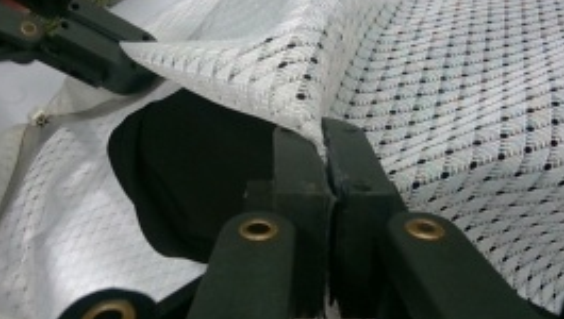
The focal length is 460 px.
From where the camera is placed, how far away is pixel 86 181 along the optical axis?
23.9 centimetres

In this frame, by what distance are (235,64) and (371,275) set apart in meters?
0.068

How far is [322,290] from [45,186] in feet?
0.654

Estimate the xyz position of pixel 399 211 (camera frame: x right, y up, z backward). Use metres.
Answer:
(0.020, -0.009, -0.079)

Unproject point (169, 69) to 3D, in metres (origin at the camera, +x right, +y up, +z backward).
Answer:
(-0.035, 0.028, -0.143)

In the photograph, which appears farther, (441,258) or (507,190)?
(507,190)

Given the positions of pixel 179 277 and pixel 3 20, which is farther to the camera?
pixel 179 277

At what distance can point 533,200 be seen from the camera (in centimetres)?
13.0

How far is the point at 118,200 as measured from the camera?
232 mm

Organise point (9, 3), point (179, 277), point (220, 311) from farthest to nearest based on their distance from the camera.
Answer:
point (179, 277) → point (9, 3) → point (220, 311)

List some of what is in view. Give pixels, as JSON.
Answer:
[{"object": "mesh", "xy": [505, 56]}, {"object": "black cloth", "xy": [186, 171]}]

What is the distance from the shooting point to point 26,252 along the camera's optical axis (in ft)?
0.727

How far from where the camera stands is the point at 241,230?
0.072 m

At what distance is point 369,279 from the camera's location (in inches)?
3.21

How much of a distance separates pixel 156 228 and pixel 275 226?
0.386ft

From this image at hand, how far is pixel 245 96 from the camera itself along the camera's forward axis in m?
0.116

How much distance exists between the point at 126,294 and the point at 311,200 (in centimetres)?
3.2

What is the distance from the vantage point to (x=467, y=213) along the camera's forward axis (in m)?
0.137
